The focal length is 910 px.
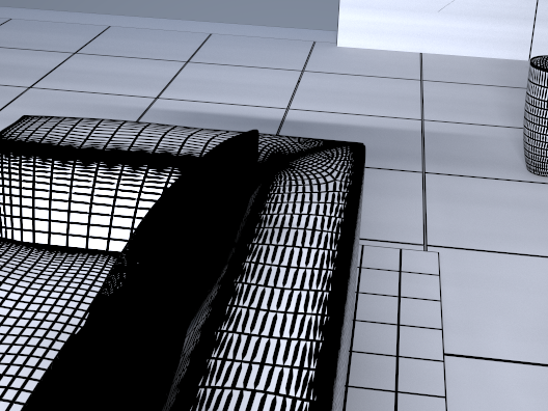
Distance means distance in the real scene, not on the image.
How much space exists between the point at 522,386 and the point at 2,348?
1.24 meters

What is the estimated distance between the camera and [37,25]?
17.3 ft

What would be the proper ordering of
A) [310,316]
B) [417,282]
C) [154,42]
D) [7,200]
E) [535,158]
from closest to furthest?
[310,316], [7,200], [417,282], [535,158], [154,42]

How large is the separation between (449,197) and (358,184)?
52.8 inches

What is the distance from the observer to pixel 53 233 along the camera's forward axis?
2.21 meters

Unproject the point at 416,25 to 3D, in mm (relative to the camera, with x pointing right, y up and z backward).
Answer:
(788, 994, -4974)

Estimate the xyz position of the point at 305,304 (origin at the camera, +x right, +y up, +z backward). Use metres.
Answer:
(0.05, -0.16, -1.55)

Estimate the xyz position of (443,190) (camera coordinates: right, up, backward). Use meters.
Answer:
(0.62, 0.06, -3.34)

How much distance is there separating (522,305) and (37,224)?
136 cm

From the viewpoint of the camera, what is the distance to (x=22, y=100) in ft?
13.3

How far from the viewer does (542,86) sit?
3295 millimetres

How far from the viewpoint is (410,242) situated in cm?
296

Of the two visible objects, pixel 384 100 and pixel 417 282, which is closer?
pixel 417 282

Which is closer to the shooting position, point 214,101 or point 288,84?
point 214,101

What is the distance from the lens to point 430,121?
4.00 meters

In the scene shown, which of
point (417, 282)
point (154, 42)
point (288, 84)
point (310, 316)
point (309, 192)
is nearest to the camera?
point (310, 316)

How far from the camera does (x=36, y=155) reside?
2136 mm

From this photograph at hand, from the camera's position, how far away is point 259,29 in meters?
5.38

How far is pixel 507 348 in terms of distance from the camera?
2.43 metres

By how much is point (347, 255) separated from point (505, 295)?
1.12 meters

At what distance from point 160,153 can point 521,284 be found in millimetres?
1225

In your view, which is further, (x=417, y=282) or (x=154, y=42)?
(x=154, y=42)

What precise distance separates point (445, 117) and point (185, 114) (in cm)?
116
